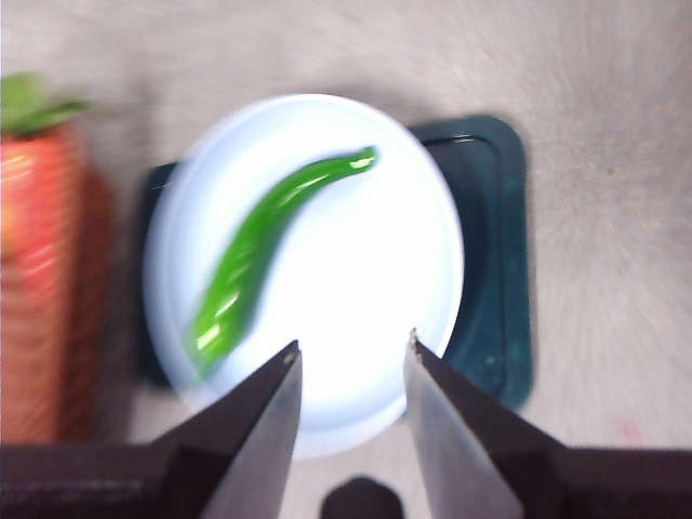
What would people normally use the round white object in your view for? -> It's a plate, normally used for serving or holding food.
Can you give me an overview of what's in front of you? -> I see a white plate with a shiny, curved green chili pepper on it, resting on a dark tray. To the left is a blurry reddish-brown container with something red and green in it, and the surface underneath is greyish. My two gripper fingers are visible at the bottom of the view.
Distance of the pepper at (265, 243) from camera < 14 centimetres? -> no
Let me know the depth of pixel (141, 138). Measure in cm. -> I'd say 37.1 centimetres.
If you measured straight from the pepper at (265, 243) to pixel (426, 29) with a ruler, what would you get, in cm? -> Estimated: 15.5 centimetres.
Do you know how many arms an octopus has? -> Eight arms.
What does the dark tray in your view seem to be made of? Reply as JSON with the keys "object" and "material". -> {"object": "dark tray", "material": "plastic"}
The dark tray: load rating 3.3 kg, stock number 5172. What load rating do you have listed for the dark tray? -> The dark tray's load rating is 3.3 kg.
